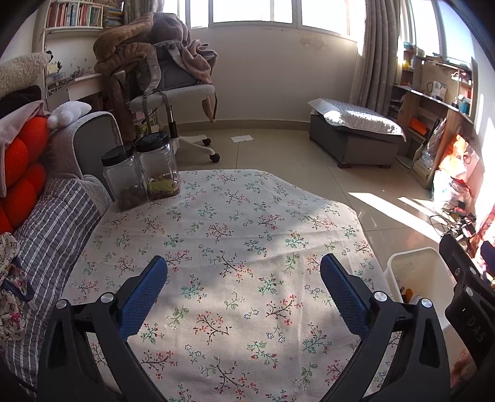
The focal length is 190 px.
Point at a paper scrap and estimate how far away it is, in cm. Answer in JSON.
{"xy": [242, 139], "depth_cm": 150.5}
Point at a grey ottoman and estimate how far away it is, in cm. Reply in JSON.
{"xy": [353, 136], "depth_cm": 97.9}
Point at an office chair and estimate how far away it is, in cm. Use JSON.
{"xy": [173, 92], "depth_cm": 78.3}
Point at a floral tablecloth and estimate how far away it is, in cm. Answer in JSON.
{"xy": [234, 223], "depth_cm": 40.7}
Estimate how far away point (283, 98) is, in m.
1.557
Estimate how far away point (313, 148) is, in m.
1.366
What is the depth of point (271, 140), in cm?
148.3
